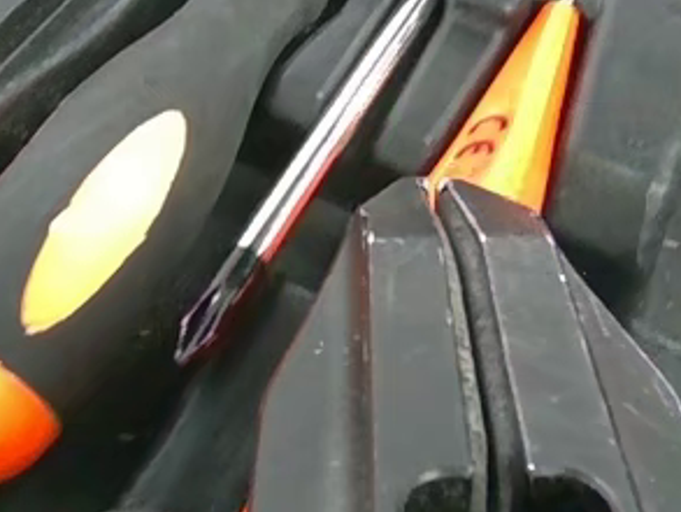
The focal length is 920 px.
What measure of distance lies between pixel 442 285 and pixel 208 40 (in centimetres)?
6.2

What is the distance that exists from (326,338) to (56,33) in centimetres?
7.0

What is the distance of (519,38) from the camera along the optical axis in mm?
135

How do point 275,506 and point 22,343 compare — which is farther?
point 22,343

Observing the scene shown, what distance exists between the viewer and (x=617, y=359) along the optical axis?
0.067 metres

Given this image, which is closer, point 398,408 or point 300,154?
point 398,408

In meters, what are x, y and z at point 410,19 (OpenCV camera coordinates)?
(0.010, -0.035, 0.132)

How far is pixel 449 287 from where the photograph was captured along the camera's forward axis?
72 mm

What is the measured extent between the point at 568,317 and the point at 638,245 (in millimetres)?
53

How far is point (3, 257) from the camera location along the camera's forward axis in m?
0.097

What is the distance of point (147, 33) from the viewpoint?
12.0cm

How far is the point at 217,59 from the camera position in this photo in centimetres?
11.8

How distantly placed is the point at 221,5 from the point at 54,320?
0.049 meters

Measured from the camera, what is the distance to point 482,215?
8.6 centimetres

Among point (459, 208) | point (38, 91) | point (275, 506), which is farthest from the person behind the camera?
point (38, 91)

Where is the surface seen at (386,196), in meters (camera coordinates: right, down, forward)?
(0.005, -0.006, 0.095)

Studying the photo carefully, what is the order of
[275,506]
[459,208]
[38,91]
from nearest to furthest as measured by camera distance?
[275,506] → [459,208] → [38,91]

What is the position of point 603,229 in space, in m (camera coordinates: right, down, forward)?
(0.034, -0.003, 0.117)

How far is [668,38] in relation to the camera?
0.132 meters

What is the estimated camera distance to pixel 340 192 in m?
0.125

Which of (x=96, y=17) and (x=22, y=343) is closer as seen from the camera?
(x=22, y=343)
